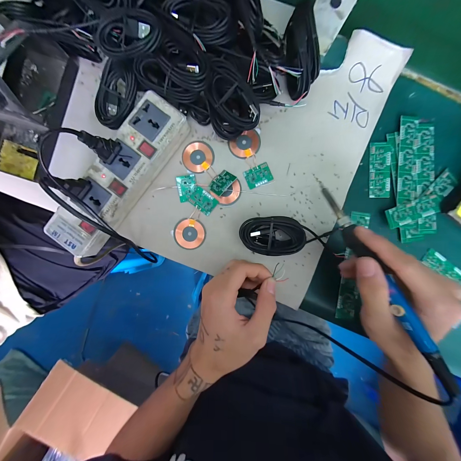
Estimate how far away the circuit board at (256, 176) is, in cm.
25.5
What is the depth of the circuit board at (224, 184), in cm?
24.9
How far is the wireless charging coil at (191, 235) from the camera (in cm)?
25.7
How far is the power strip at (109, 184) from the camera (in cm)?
24.1
